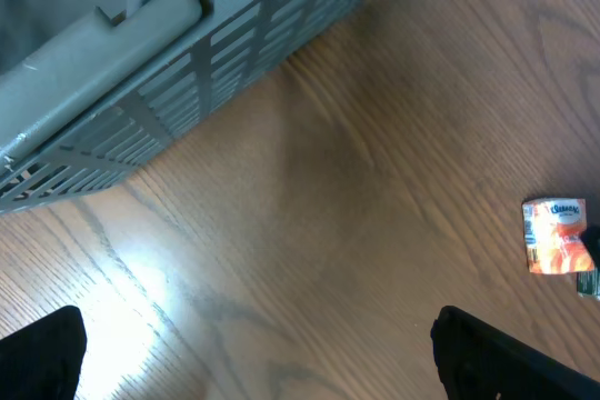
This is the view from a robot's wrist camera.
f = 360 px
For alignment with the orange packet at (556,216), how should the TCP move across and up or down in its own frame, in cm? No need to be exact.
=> 30 centimeters right; 10 centimeters down
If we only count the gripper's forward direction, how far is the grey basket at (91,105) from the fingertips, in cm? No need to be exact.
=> 5 centimeters
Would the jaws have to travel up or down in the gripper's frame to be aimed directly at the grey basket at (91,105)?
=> up
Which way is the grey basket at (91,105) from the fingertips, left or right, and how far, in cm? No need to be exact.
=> 5 centimeters left
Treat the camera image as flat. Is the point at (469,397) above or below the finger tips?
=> below
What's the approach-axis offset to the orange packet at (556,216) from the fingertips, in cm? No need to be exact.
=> 24 centimeters
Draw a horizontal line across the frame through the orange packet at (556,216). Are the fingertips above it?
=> no
